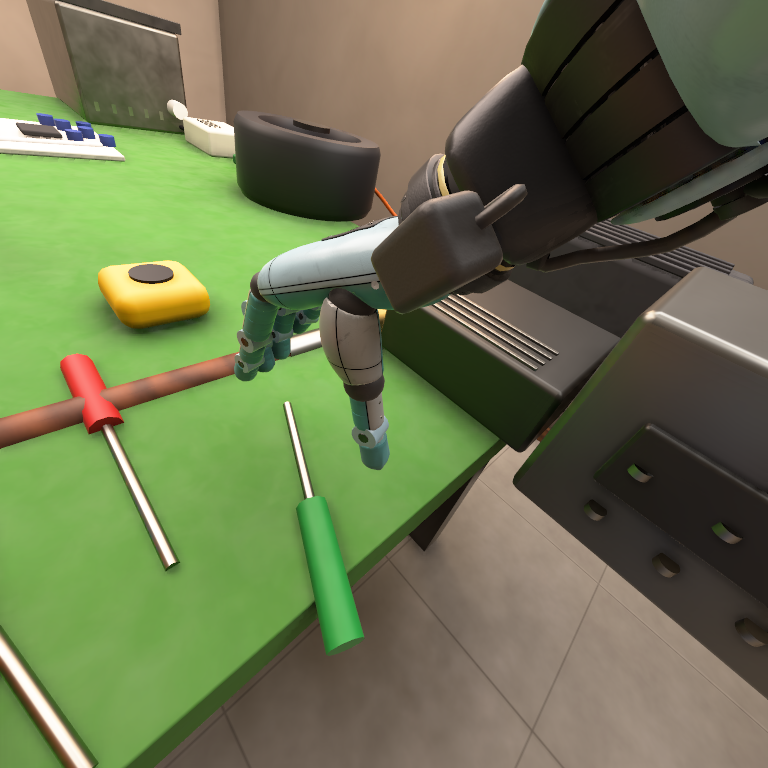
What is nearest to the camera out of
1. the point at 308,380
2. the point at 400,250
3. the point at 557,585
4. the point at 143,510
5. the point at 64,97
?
the point at 400,250

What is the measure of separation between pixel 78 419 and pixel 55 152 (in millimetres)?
979

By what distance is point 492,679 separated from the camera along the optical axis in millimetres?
868

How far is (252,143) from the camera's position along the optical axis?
0.832 meters

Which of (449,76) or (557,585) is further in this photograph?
(449,76)

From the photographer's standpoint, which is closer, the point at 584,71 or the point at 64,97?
the point at 584,71

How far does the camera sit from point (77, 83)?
3.692 feet

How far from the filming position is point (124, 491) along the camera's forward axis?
0.933ft

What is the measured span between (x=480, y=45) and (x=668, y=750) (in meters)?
2.196

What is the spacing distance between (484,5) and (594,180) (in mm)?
1681

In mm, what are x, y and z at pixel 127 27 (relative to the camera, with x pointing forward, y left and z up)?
(1125, 846, 1176)

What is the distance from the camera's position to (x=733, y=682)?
982 mm

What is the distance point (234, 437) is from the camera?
347 mm

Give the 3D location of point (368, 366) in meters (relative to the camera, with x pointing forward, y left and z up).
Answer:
(0.200, 0.009, 0.010)

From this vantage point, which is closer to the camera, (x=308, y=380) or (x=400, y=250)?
(x=400, y=250)

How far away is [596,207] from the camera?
0.120 metres

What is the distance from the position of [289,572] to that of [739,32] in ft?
1.043

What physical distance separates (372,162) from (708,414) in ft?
3.158

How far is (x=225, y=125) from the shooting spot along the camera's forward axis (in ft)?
4.251

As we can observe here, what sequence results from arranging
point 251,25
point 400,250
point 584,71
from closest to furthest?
point 400,250
point 584,71
point 251,25

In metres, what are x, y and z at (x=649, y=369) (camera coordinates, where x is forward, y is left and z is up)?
(0.246, -0.191, 0.010)

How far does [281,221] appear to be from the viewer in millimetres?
860

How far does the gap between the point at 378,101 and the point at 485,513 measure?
188.7 centimetres
